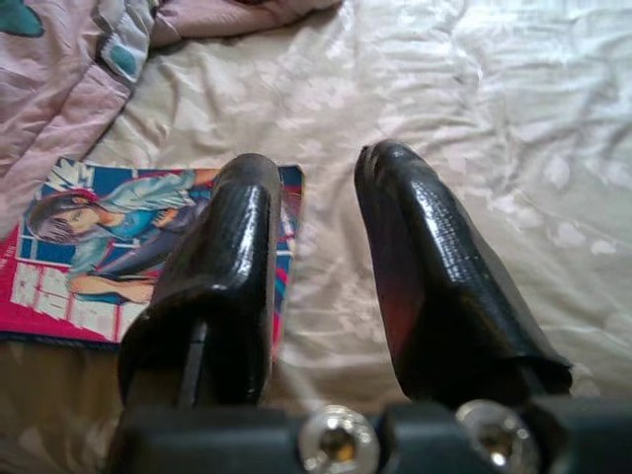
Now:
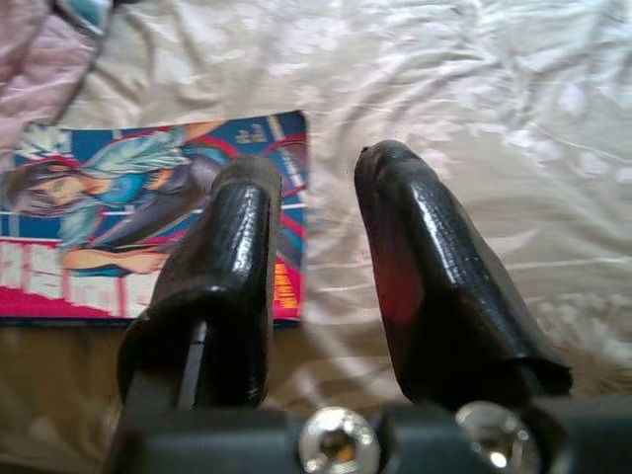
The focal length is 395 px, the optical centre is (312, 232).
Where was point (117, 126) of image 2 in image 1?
[136, 166]
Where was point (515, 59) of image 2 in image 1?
[508, 128]
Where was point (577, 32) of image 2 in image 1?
[568, 107]
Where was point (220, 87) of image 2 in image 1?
[232, 136]
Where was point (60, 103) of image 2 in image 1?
[90, 141]
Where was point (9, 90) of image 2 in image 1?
[47, 127]
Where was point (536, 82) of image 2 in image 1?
[525, 152]
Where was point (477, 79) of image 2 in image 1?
[470, 145]
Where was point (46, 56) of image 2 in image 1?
[84, 100]
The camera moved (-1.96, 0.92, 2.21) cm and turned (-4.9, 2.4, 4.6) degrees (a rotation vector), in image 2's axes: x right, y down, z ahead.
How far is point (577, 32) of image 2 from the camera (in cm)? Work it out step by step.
Same point in image 1: (568, 107)
Lens distortion: small
Without the rotation = (568, 107) rotated by (4.9, -2.4, -4.6) degrees = (541, 53)
Parallax in x = 541 - 577 = -36 px
Pixels from centre = 541 - 312 = 229 px
Depth = (focal length · move right - pixels from centre · move ahead) / parallax = (395 · (-1.96) - 229 · 2.21) / (-36) = (-774.2 - 506.09) / (-36) = -1280.29 / (-36) = 35.6 cm
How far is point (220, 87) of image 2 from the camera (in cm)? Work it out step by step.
Same point in image 1: (232, 136)
Lens distortion: small
Without the rotation = (232, 136) rotated by (4.9, -2.4, -4.6) degrees = (203, 106)
Parallax in y = 106 - 87 = 19 px
Pixels from centre = 106 - 232 = -126 px
Depth = (focal length · move down - pixels from centre · move ahead) / parallax = (395 · 0.92 - (-126) · 2.21) / 19 = (363.4 - (-278.46)) / 19 = 641.86 / 19 = 33.8 cm
